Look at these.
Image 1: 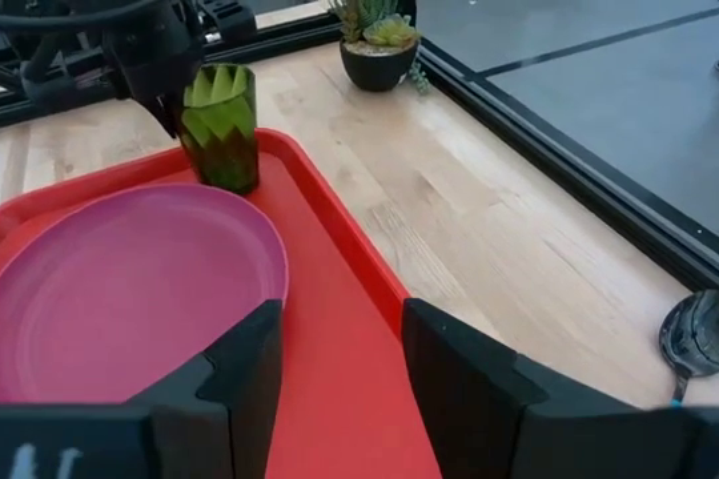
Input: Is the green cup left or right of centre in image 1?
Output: Left
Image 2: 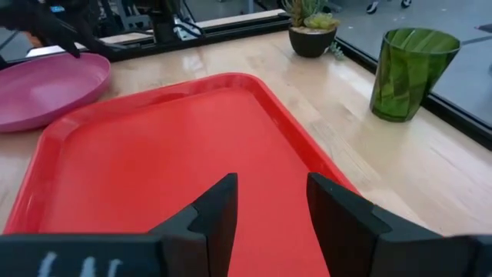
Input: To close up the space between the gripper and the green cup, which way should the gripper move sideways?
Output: Right
